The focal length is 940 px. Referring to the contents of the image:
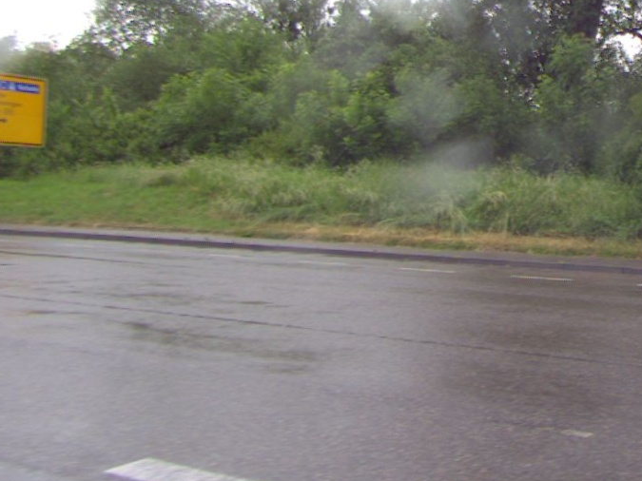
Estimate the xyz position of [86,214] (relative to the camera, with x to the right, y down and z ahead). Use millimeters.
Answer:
(-5284, -649, 24138)

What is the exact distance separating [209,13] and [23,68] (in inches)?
695

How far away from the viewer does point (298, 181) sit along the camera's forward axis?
22.1 meters

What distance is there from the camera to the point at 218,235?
19312 millimetres

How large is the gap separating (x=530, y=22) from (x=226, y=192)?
12.4 metres

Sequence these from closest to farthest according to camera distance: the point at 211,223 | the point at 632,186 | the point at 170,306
the point at 170,306, the point at 632,186, the point at 211,223

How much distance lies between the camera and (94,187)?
85.4 feet

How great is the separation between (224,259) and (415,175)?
7.36 meters

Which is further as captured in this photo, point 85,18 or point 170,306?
point 85,18

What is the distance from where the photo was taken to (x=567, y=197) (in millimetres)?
17806

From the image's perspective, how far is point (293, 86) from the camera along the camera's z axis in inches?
1321

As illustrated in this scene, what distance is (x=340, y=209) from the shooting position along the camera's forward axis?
20.3 m

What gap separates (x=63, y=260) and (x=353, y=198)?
739 cm

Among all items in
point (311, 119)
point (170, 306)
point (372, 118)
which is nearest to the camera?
point (170, 306)

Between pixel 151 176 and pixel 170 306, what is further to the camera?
pixel 151 176

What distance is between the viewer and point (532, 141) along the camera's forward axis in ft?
93.8

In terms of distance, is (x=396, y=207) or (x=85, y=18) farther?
(x=85, y=18)

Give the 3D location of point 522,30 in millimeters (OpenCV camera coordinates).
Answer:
(6412, -6528, 29559)

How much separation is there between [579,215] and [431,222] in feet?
10.6

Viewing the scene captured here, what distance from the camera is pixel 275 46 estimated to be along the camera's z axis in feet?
153

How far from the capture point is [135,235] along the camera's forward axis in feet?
67.1

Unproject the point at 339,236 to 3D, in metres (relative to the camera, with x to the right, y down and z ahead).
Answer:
(0.39, -0.08, 18.89)

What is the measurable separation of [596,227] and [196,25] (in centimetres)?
3885
